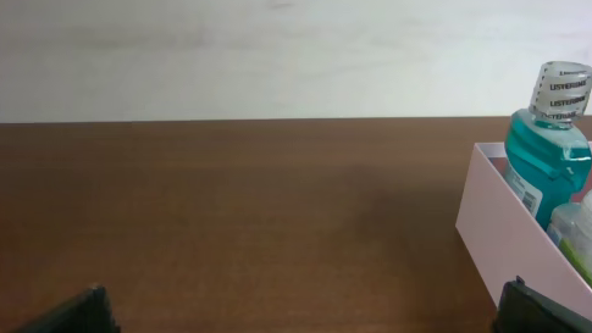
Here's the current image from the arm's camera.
- would 10 centimetres of forward travel leave the gripper short of the mouthwash at (547, 145)
[A] Yes
[B] No
- [A]
- Which way should I jog the tool to line it up with the mouthwash at (547, 145), left or right?
[A] left
[B] right
- [B]
